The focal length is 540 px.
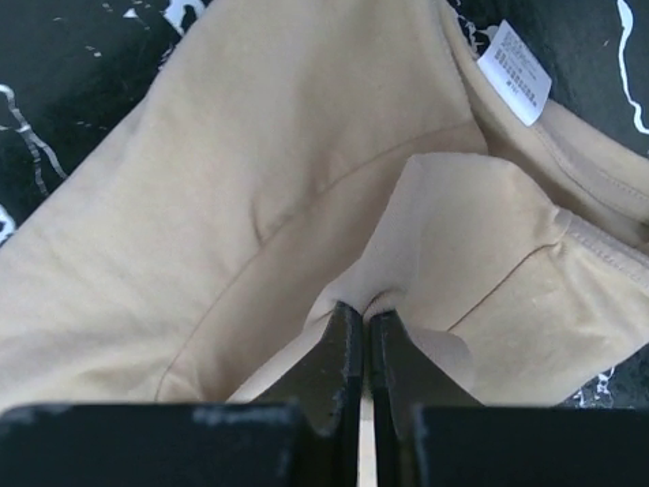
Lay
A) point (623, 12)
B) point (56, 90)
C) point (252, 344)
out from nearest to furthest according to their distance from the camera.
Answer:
1. point (623, 12)
2. point (56, 90)
3. point (252, 344)

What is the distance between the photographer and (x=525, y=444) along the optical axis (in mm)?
32

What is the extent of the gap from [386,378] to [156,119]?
168 mm

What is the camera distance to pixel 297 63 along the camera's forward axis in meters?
0.203

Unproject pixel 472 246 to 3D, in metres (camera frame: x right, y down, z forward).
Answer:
(0.057, 0.001, 0.202)

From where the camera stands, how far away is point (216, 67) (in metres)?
0.208

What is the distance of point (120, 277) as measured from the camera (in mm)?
257

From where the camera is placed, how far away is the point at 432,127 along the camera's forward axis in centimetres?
20.3

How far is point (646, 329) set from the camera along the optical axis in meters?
0.212

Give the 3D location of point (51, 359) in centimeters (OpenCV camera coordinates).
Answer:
(-13.7, 5.8, 28.0)

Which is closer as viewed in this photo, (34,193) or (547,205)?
(547,205)

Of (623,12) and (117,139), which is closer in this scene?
(623,12)

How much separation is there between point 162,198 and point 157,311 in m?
0.057

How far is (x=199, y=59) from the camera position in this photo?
0.681 ft

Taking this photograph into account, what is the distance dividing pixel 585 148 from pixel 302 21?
117mm

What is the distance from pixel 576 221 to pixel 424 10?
95mm

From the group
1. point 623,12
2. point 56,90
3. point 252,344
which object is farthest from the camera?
point 252,344

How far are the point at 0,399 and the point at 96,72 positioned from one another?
0.596ft

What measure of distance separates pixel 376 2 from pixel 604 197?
11.4cm

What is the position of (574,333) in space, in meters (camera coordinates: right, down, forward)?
(0.108, 0.039, 0.221)

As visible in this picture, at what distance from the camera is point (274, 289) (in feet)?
0.811

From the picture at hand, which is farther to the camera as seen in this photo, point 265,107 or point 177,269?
point 177,269

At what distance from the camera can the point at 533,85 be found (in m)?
0.185
